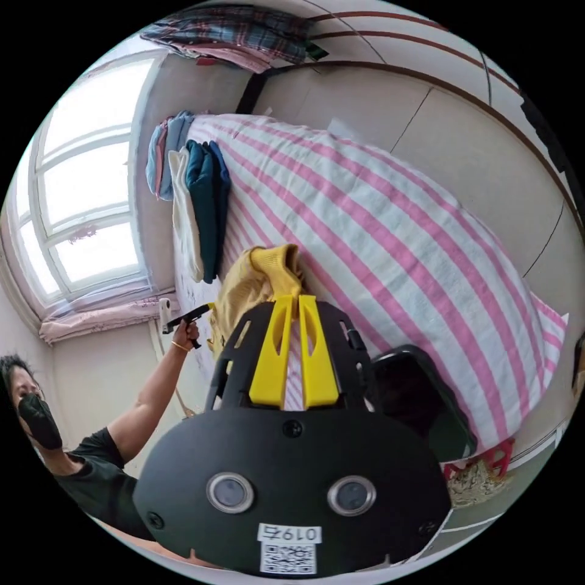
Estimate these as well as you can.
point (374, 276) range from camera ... 17 cm
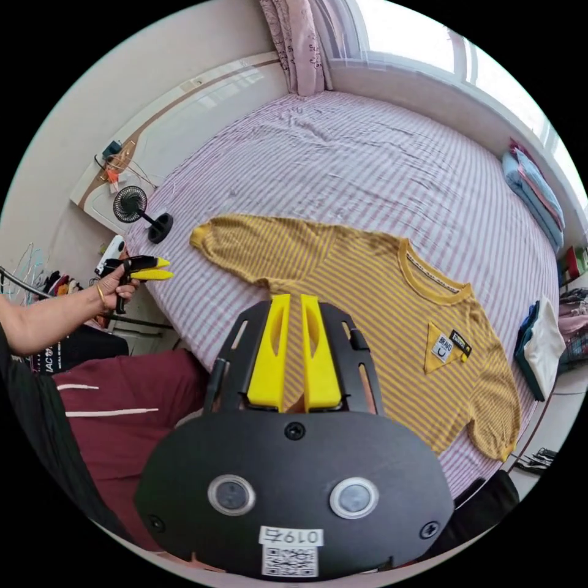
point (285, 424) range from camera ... 5 cm
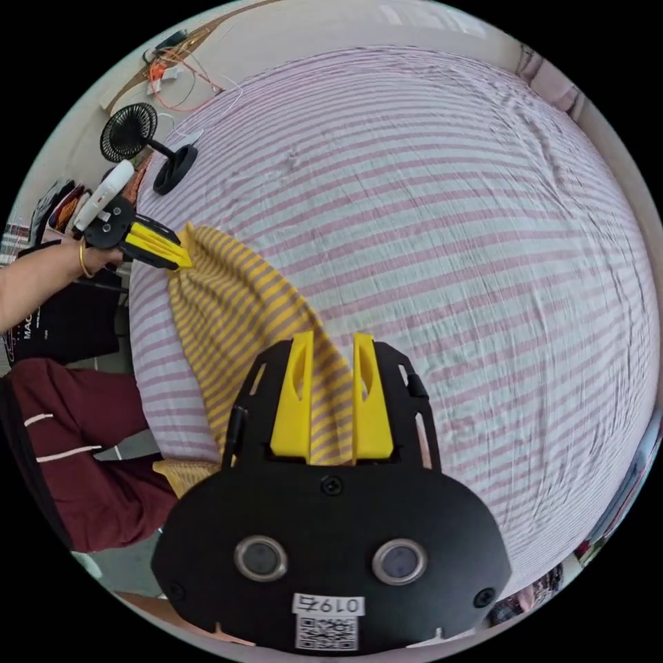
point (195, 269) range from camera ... 18 cm
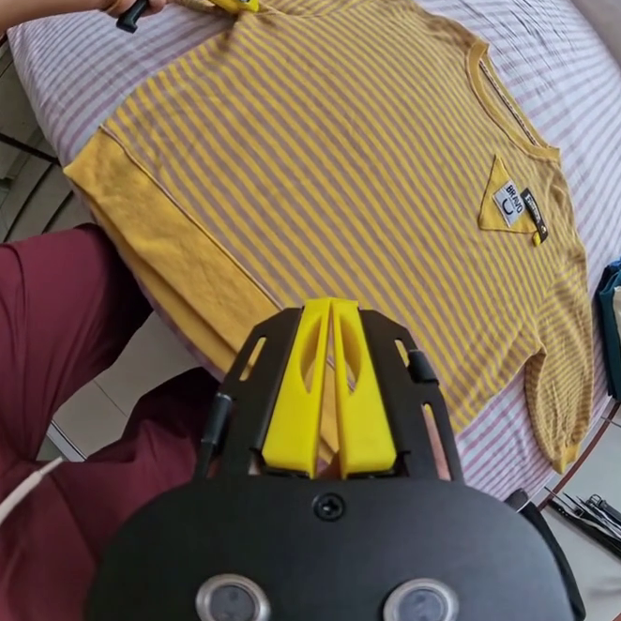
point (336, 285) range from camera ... 34 cm
